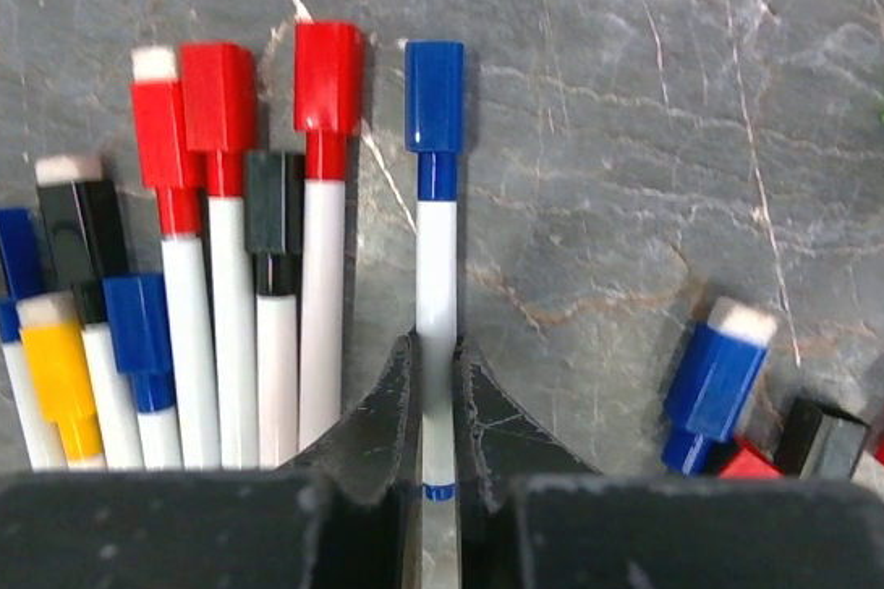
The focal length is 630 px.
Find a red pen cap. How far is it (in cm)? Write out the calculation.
Position in the image: (327, 46)
Opposite edges: (326, 178), (329, 21)
Apparent size = √((329 - 326)² + (178 - 21)²) = 157 px
Physical size ≈ 3.3 cm
Depth = focal length · physical size / apparent size = 630 · 3.3 / 157 = 13.2 cm
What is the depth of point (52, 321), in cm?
15.0
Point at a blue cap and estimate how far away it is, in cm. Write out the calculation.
Position in the image: (136, 308)
Opposite edges: (132, 276), (151, 412)
Apparent size = √((151 - 132)² + (412 - 276)²) = 137 px
Physical size ≈ 3.4 cm
Depth = focal length · physical size / apparent size = 630 · 3.4 / 137 = 15.6 cm
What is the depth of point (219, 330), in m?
0.150
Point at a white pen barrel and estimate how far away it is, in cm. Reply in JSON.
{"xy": [180, 251], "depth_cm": 14.7}
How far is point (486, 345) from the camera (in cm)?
15.2
